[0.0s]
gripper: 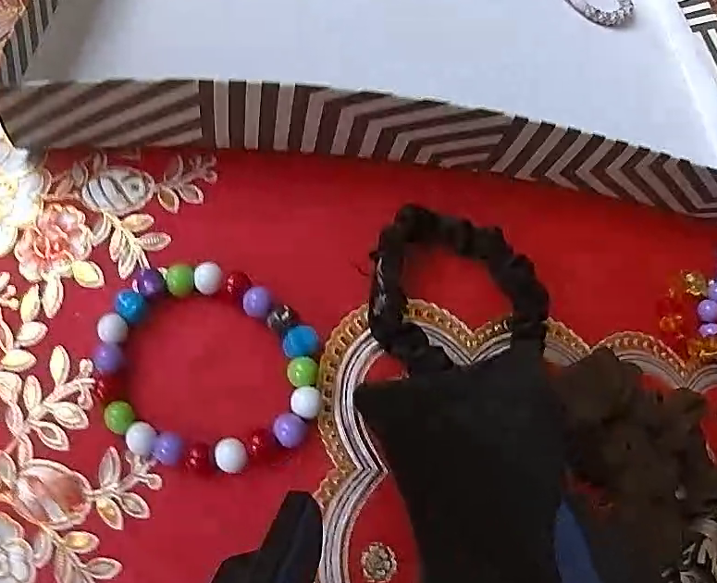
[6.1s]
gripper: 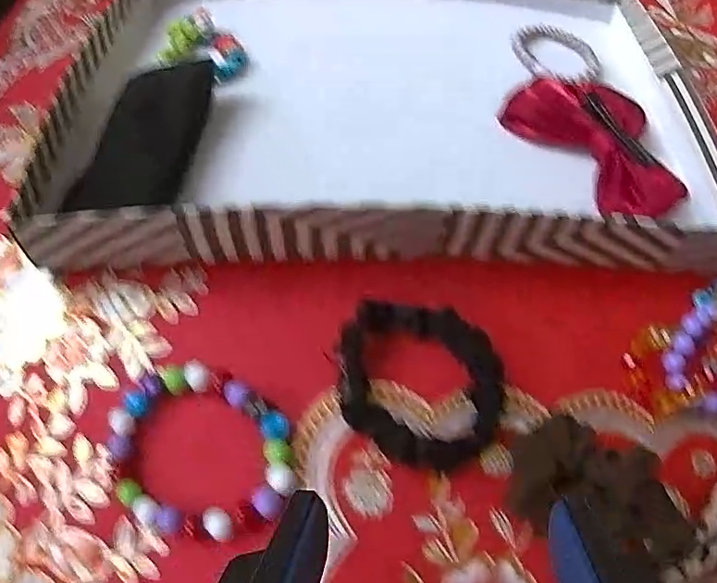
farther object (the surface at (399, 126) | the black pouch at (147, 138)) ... the surface at (399, 126)
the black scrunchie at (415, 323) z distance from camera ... 216 millimetres
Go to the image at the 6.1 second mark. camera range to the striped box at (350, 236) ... 223 millimetres
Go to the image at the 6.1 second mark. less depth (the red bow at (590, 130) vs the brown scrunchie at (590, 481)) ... the brown scrunchie
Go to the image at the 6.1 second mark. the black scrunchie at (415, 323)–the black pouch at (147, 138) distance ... 145 millimetres
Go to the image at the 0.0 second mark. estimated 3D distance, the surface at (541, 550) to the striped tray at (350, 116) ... 146 millimetres
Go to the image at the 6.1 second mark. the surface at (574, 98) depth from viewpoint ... 279 millimetres
